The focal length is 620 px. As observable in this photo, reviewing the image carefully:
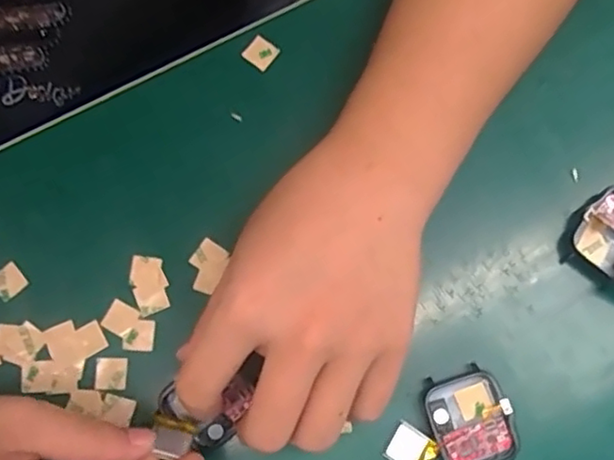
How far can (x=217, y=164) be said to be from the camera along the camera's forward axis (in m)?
0.33

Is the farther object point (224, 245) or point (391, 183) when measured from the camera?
point (224, 245)

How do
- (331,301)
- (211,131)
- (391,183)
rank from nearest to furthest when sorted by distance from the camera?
1. (331,301)
2. (391,183)
3. (211,131)

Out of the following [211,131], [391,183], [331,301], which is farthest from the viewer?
[211,131]

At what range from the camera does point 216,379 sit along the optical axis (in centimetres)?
24.5

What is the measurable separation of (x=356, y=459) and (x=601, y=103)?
8.78 inches

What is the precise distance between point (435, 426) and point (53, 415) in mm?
168

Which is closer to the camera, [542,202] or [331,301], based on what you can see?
[331,301]

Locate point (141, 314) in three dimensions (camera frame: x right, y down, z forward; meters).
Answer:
(-0.083, 0.043, 0.314)

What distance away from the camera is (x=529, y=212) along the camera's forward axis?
321mm

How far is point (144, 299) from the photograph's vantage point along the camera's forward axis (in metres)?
0.32

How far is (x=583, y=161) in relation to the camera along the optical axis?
32.3 centimetres

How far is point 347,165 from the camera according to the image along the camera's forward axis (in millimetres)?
266

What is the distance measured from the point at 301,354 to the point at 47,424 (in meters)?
0.11

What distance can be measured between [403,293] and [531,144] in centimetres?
12.7

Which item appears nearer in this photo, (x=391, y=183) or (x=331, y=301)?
(x=331, y=301)

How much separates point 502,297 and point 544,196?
5.9 cm

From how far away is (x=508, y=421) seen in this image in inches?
11.40

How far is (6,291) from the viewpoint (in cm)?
31.9

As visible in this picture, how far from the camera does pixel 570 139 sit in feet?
1.07

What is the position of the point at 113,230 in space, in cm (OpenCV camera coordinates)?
(-10.0, 0.1, 32.4)

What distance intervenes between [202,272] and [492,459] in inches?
6.55

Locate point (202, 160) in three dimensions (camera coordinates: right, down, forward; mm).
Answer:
(-56, -37, 335)
